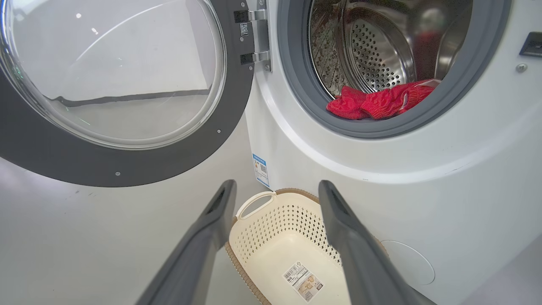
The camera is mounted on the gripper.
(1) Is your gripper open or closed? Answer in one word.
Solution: Open
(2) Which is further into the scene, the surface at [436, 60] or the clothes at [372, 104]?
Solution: The surface at [436, 60]
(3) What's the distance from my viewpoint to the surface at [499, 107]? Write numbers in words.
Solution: Twenty-two centimetres
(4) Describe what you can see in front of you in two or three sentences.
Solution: A white front-loading washing machine stands with its round door swung wide, and a red cloth lies at the drum's opening. Below it is a cream-coloured basket with small holes in its sides and a label inside. Two dark gripper fingers reach in from the bottom of the view.
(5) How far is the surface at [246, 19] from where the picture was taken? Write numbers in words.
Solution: Thirty-nine centimetres
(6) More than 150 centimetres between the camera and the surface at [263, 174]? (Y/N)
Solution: N
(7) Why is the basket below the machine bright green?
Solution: The basket isn't bright green; it is cream-coloured.
